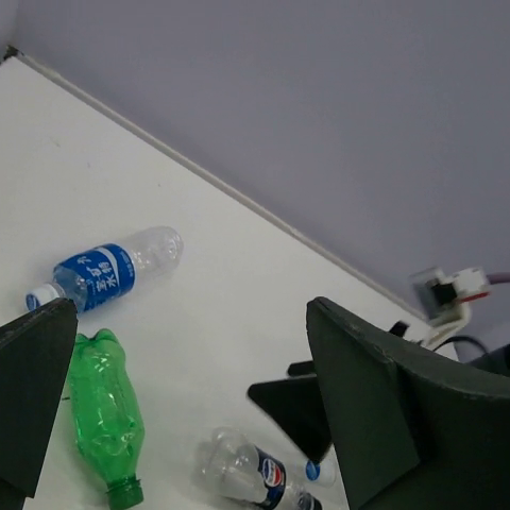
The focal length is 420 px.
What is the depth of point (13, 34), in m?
0.68
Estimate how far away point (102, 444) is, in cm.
36.0
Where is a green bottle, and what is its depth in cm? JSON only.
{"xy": [109, 424], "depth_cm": 36.8}
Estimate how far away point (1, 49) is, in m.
0.67
